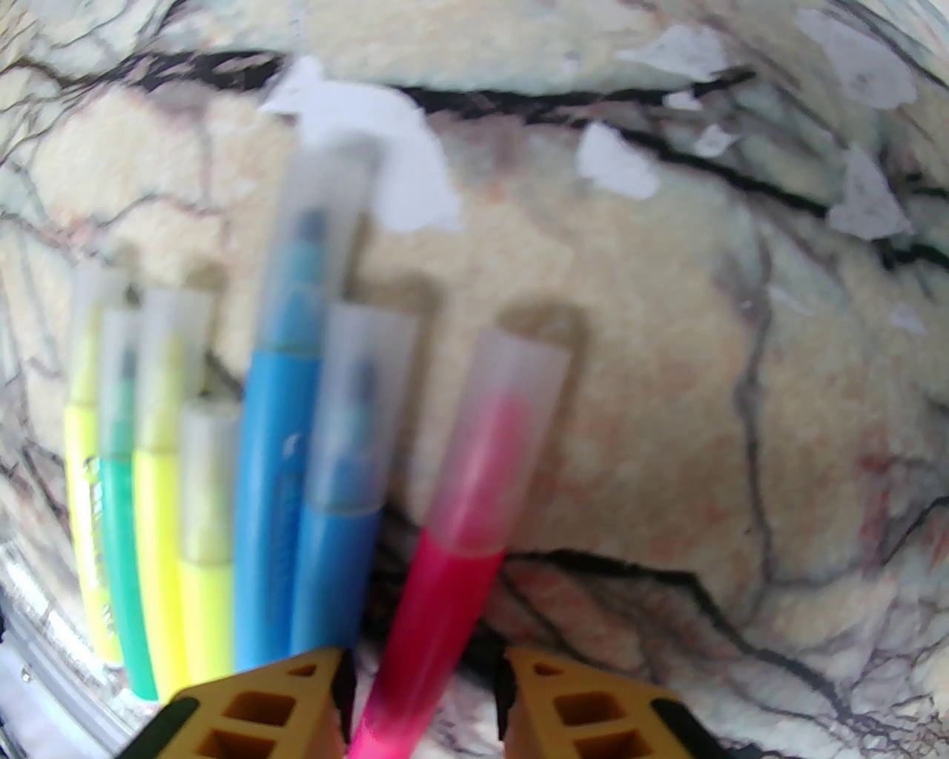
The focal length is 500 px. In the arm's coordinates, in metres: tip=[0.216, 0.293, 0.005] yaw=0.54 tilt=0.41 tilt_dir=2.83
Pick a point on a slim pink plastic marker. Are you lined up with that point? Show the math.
Slim pink plastic marker: at (452, 586)
Going straight down, the gripper lands at: (438, 631)
Gap right in the picture ≈ 0.005 m
Gap up in the picture ≈ 0.016 m
Picture right, in the arm's axes = (cos(yaw), sin(yaw)) = (cos(0.54), sin(0.54)) = (0.858, 0.514)
Picture up, in the arm's axes = (-sin(yaw), cos(yaw)) = (-0.514, 0.858)
Move = gap right × picture right + gap up × picture up = 0.005 × (0.858, 0.514) + 0.016 × (-0.514, 0.858) = (-0.004, 0.016) m
Goal = tip + move = (0.216, 0.293) + (-0.004, 0.016) = (0.212, 0.309) m
Length of the move = √((-0.004)² + 0.016²) = 0.016 m
Lined up (within 0.02 m)? 0.016 < 0.02, so yes
